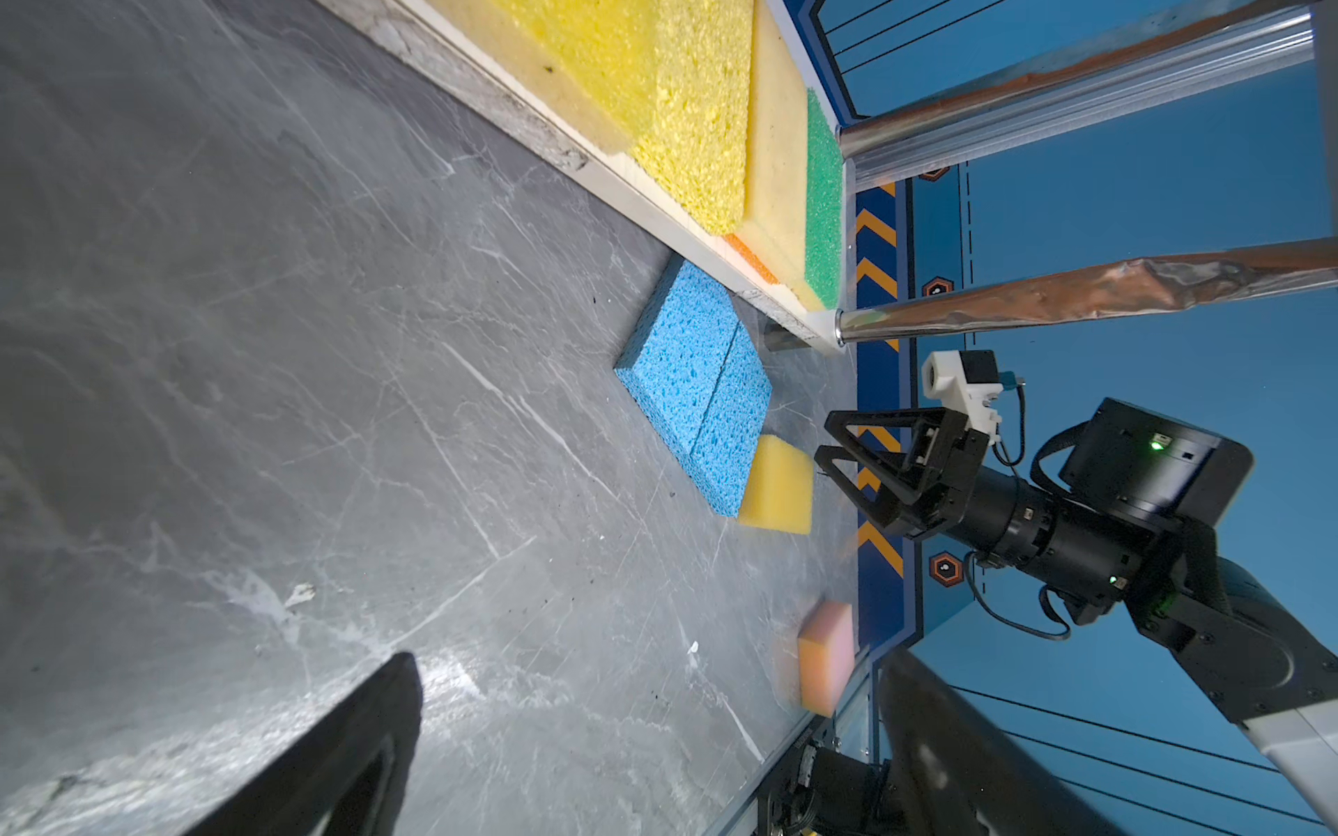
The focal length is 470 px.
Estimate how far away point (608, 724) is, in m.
0.255
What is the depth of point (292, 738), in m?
0.143
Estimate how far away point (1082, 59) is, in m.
0.323
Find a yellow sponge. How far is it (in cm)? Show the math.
Pixel: (778, 494)
Edges: (772, 529), (795, 447)
Apparent size = √((795 − 772)² + (529 − 447)²) = 85 px
Actual size ≈ 7.3 cm
Distance = focal length × actual size / apparent size = 470 × 7.3 / 85 = 40.4 cm
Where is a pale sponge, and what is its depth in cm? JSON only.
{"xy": [829, 628], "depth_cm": 49.9}
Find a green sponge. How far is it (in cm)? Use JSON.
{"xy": [824, 152], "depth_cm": 31.0}
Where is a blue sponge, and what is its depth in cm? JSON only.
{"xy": [671, 361], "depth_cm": 28.5}
